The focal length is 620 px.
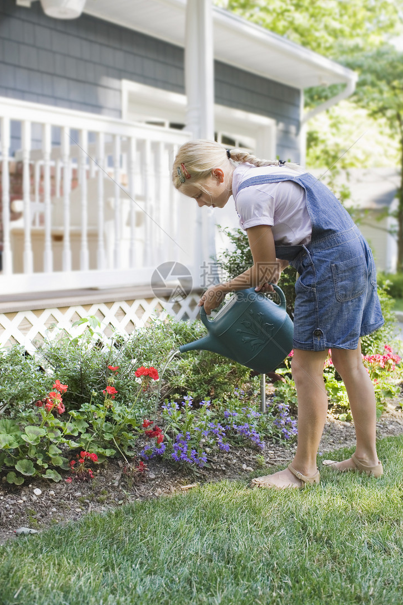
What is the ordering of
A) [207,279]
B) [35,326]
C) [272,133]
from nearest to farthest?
[35,326] → [207,279] → [272,133]

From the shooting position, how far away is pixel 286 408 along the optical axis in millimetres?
3262

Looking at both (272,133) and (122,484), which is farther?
(272,133)

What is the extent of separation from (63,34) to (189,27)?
1554mm

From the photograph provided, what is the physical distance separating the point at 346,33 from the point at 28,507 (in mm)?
16660

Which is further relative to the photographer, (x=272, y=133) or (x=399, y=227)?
(x=399, y=227)

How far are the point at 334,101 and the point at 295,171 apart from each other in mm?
7545

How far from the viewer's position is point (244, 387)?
3704 millimetres

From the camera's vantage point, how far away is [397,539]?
188 centimetres

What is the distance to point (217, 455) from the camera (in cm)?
279

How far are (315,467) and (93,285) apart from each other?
2238 millimetres

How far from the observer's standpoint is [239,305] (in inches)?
95.0

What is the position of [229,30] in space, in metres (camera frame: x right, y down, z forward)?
(0.31, -2.99, 6.73)

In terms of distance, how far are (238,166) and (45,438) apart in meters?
1.29

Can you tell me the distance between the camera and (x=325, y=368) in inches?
148

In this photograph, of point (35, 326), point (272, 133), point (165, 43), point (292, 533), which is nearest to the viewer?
point (292, 533)

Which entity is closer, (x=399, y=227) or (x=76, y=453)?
(x=76, y=453)

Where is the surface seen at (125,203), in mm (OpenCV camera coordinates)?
(-627, -815, 5118)

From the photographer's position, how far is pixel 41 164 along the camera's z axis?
587 cm

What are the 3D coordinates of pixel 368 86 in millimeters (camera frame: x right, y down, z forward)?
(3787, -4891, 13792)

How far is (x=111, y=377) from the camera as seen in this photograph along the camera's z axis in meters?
2.78

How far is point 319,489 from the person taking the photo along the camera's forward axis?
2.30 m

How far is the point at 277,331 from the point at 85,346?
3.40 ft
